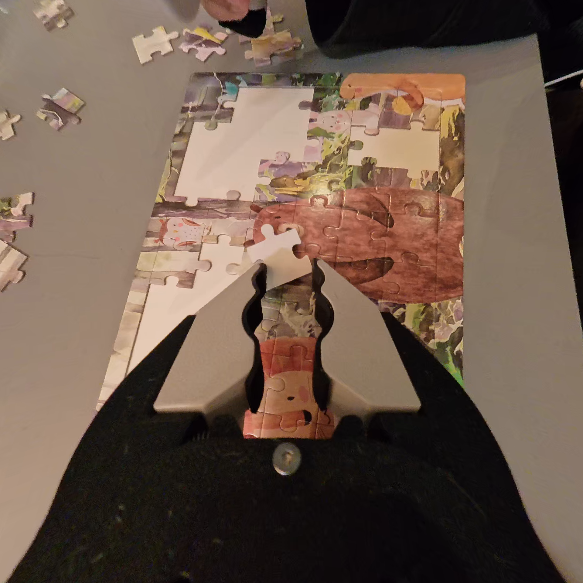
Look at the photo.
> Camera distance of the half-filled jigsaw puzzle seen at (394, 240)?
About 16.0cm from the camera.
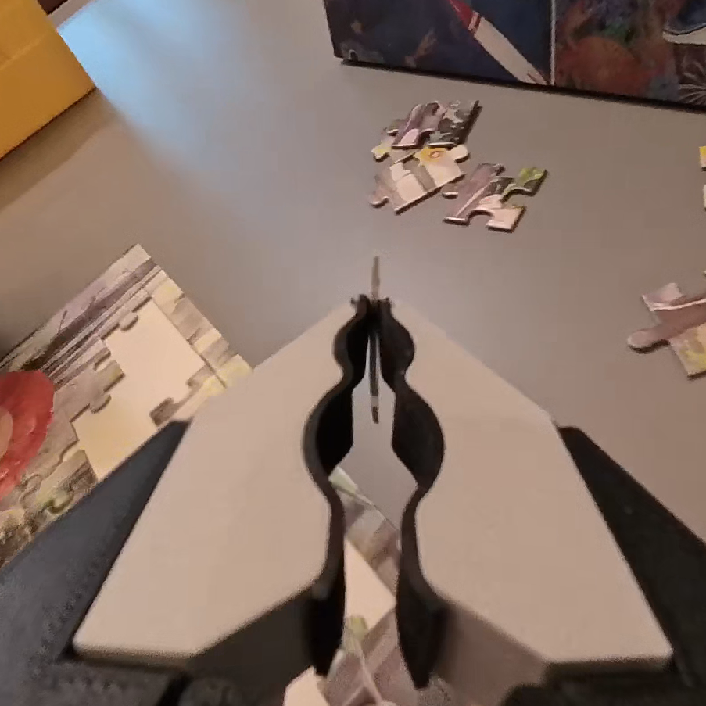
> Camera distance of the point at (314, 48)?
About 40.2cm from the camera.
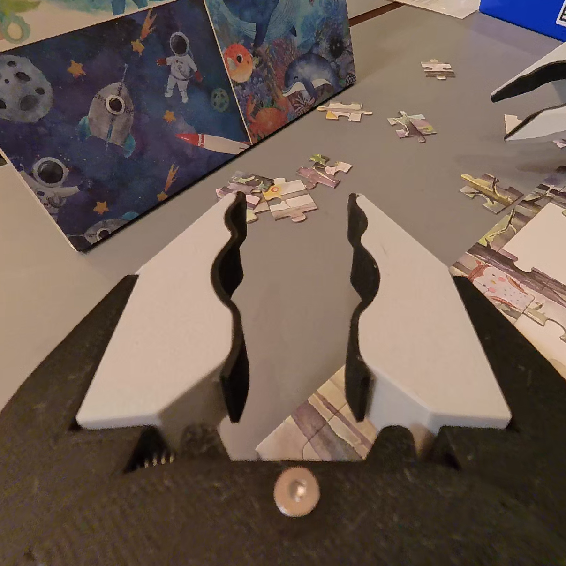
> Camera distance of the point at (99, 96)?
About 21.3cm from the camera.
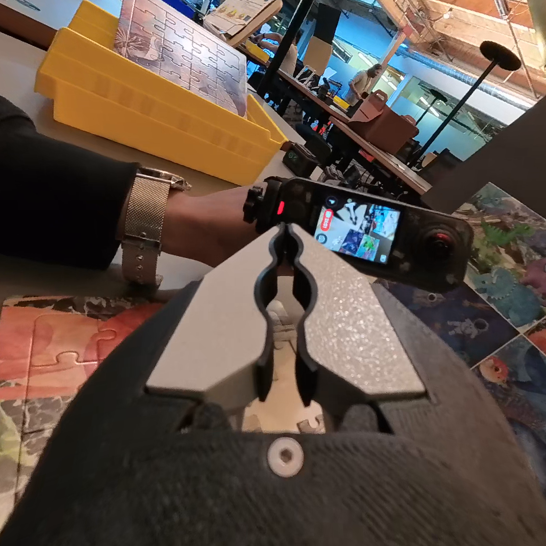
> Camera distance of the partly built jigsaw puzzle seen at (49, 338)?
About 18.3cm from the camera.
